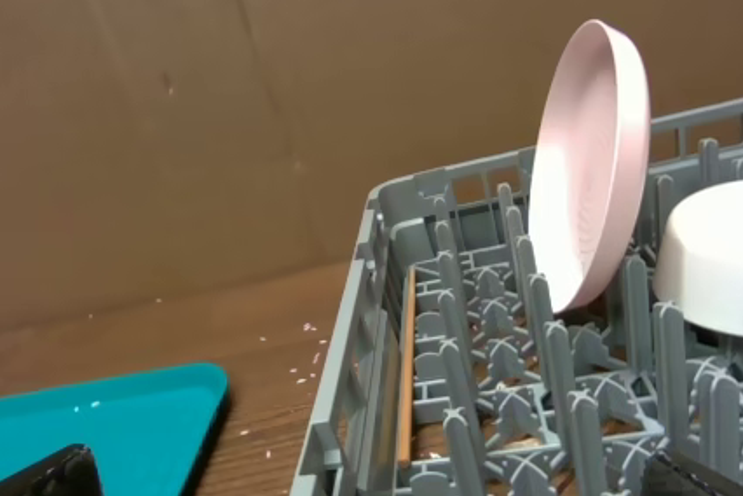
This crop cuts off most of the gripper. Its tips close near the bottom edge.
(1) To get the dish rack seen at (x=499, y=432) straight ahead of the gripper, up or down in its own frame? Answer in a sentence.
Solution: For pointing at the dish rack seen at (x=499, y=432), the required vertical shift in the end effector's frame is down.
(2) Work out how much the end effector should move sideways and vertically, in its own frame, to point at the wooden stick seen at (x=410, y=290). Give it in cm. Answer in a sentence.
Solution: The in-plane displacement from the gripper axis to the wooden stick seen at (x=410, y=290) amounts to 3.4 cm right and 15.1 cm down.
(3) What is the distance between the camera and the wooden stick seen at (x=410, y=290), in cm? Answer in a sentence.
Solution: The camera is 49.6 cm from the wooden stick seen at (x=410, y=290).
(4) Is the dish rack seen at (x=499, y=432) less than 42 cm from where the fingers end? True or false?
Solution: true
